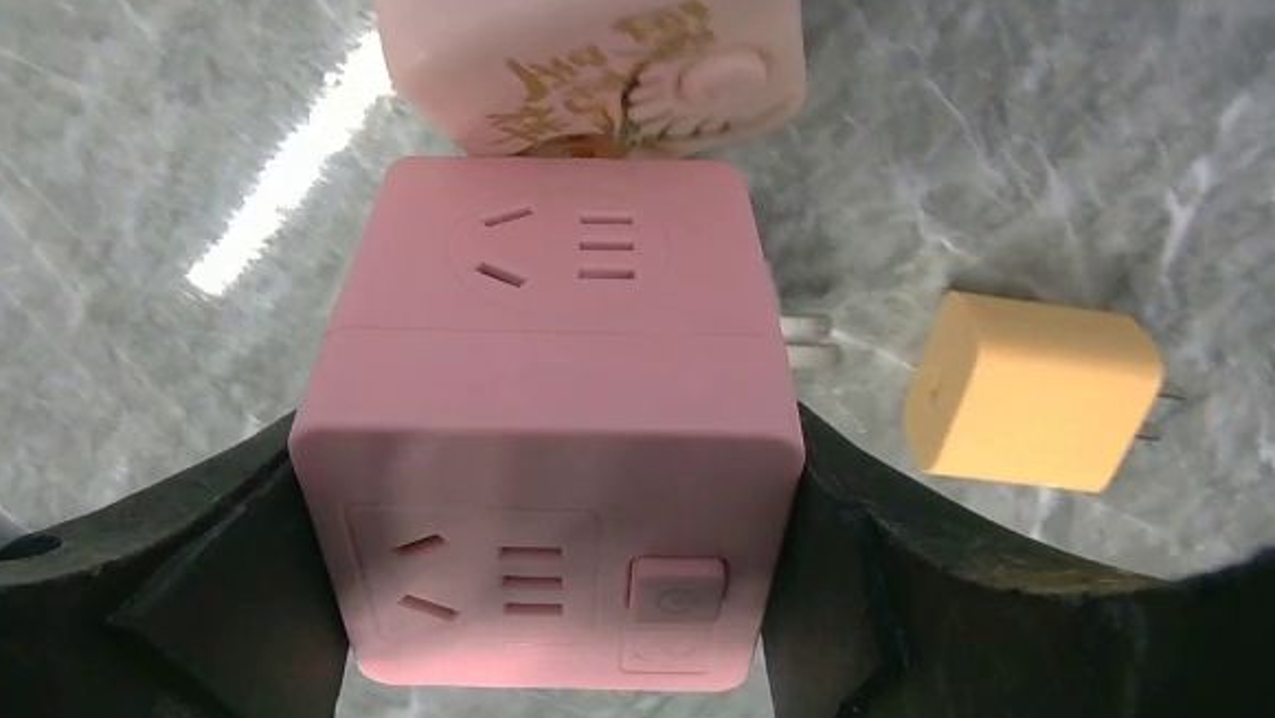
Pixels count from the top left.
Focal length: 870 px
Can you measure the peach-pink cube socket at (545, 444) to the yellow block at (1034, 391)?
About 14.1 cm.
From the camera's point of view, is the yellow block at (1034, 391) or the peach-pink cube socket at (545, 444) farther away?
The yellow block.
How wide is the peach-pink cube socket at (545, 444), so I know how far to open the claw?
About 5.6 cm.
